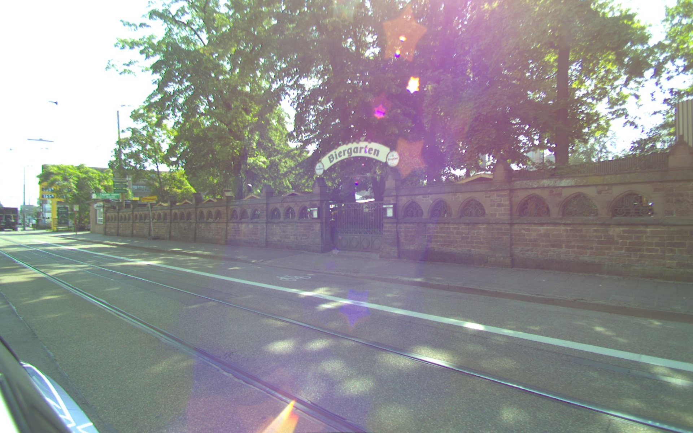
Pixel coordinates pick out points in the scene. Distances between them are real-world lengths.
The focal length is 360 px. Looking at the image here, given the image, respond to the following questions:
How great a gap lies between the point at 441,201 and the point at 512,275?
330 cm

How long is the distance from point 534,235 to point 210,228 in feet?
53.4

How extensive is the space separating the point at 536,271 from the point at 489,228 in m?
1.55

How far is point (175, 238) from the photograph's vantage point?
23.0 m

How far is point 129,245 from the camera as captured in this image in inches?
889

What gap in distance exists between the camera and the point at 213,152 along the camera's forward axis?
2458 cm

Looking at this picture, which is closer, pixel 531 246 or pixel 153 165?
pixel 531 246

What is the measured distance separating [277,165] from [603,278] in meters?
22.6

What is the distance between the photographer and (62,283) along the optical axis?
8.77m

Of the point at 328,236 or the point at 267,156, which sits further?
the point at 267,156

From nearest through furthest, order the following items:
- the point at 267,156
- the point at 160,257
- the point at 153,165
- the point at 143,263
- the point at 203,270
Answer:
the point at 203,270 → the point at 143,263 → the point at 160,257 → the point at 267,156 → the point at 153,165

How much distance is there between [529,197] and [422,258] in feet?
11.2

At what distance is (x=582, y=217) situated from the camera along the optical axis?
8.30 metres

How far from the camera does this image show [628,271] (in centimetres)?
771

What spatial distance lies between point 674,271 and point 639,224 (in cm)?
104

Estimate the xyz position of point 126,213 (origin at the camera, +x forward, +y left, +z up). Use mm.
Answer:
(29140, 17363, 180)

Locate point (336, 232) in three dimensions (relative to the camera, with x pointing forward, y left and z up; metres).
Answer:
(14.67, 0.20, -0.69)

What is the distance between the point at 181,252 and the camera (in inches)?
670

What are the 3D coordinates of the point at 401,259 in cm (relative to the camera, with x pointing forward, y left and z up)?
(1140, -190, -136)

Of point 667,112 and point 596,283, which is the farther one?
point 667,112

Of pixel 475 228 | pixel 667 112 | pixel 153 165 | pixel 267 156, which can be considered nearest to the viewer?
pixel 475 228

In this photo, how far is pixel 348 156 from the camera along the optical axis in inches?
519

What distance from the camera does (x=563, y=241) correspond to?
336 inches
